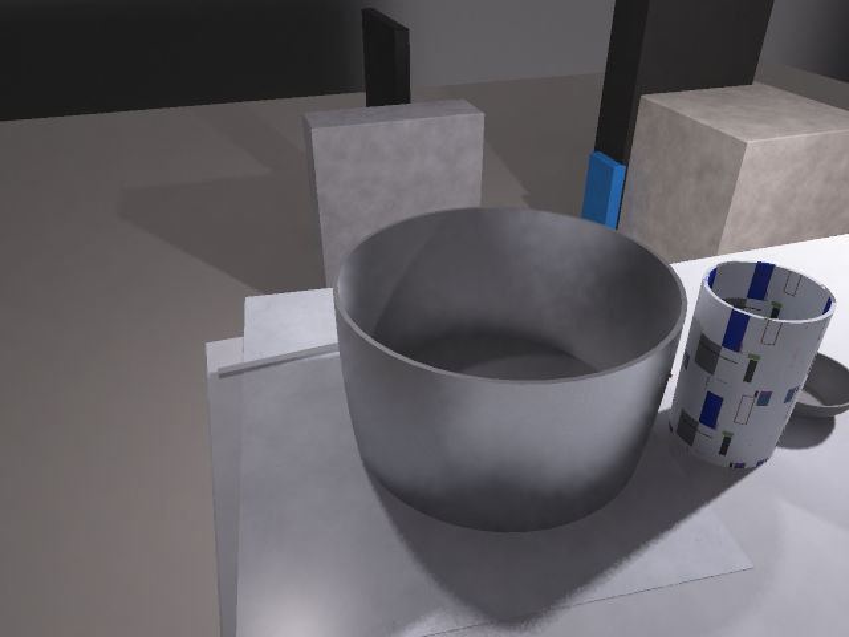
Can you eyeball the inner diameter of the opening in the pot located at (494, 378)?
0.251 meters

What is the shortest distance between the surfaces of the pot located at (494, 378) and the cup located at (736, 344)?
0.016 meters

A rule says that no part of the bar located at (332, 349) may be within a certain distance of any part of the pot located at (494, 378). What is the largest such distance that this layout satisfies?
0.041 meters

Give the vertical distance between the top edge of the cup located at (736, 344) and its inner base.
0.138 meters

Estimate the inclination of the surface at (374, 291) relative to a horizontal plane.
88 deg

